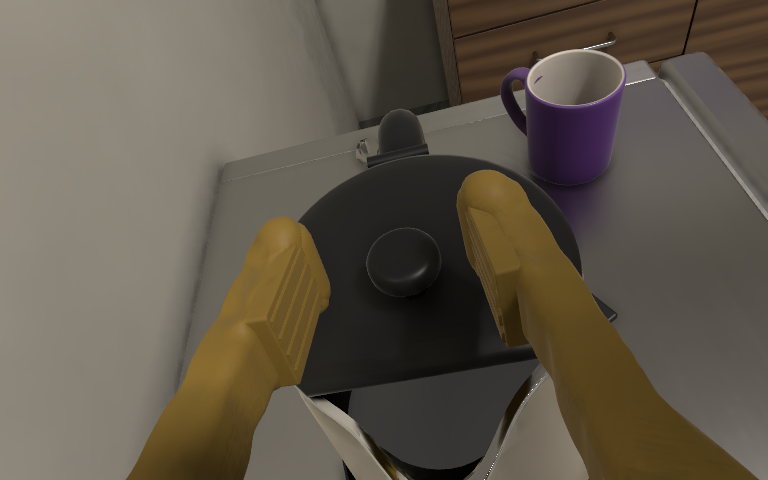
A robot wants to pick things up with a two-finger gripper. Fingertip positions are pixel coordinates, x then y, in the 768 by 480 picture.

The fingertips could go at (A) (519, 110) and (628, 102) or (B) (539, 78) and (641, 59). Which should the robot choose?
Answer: A

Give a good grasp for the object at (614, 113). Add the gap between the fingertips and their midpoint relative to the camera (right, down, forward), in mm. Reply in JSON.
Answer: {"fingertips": [[519, 107], [629, 104]], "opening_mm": 90, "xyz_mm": [166, -118, 427]}

